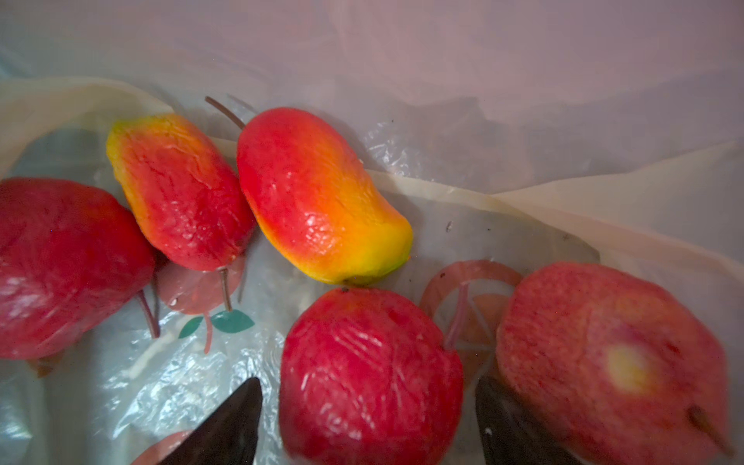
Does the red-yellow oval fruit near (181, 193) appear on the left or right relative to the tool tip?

I'm going with left.

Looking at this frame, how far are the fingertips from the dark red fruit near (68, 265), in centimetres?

11.3 cm in a straight line.

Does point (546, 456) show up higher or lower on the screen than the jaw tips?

In the 2D image, point (546, 456) appears lower than the jaw tips.

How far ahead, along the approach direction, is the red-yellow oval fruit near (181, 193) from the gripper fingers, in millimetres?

The red-yellow oval fruit near (181, 193) is 33 mm ahead.

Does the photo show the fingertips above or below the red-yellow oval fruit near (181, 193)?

In the photo, the fingertips are below the red-yellow oval fruit near (181, 193).

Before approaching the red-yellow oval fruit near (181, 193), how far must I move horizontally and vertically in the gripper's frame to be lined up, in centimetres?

In gripper coordinates, pointing the fingers straight at the red-yellow oval fruit near (181, 193) calls for a shift of 7.2 cm to the left and 5.8 cm up.

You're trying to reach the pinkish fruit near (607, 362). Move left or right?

Hmm, right.

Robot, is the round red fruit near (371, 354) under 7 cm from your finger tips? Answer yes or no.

yes

